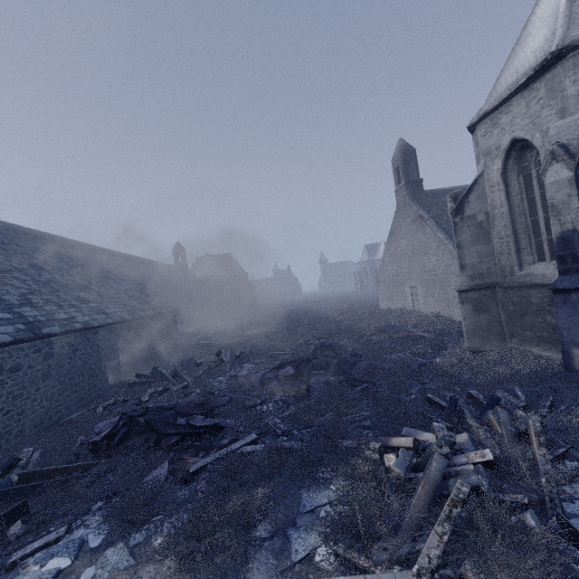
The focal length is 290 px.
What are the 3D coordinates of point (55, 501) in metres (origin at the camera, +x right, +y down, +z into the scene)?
(-3.72, 3.37, 4.60)

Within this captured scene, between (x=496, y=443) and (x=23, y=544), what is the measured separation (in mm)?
6905

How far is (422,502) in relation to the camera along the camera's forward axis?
341cm

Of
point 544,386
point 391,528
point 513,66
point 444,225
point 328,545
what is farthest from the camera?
point 444,225

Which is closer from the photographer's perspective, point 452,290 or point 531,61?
point 531,61

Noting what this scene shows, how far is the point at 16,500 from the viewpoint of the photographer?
15.2 ft

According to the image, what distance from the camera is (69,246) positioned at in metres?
20.0

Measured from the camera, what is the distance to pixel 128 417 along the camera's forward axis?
6781 millimetres

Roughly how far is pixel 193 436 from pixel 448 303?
53.3 ft

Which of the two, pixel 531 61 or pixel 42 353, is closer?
pixel 531 61

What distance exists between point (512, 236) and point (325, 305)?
36377 millimetres

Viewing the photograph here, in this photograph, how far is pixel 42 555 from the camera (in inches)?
153

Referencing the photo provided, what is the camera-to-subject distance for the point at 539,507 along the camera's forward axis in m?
3.21

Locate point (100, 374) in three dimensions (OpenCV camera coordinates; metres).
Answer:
(-7.88, 3.54, 12.10)

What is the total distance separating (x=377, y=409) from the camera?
19.8 feet

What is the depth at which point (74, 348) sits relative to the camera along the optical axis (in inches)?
425

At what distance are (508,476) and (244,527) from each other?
3.52m

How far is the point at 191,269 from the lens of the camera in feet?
185

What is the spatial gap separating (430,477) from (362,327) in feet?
52.0

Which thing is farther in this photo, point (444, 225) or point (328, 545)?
point (444, 225)

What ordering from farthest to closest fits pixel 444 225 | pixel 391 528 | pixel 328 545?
1. pixel 444 225
2. pixel 391 528
3. pixel 328 545

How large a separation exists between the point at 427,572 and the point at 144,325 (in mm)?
16898

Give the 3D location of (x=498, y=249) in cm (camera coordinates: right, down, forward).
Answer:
(656, -126, 906)
